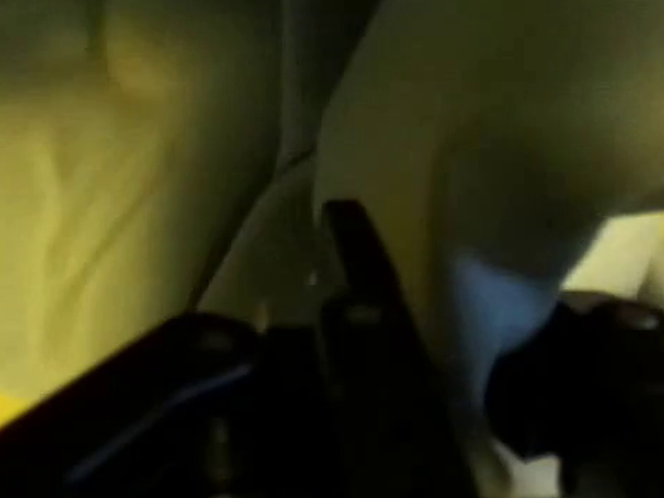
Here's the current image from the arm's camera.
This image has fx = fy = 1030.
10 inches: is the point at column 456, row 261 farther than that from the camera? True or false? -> False
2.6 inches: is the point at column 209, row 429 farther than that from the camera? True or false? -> True
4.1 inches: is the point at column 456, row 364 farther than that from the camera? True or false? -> True
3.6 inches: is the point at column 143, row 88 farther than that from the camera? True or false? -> True
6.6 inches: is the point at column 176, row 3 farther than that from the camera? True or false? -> True
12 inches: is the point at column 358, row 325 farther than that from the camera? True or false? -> False
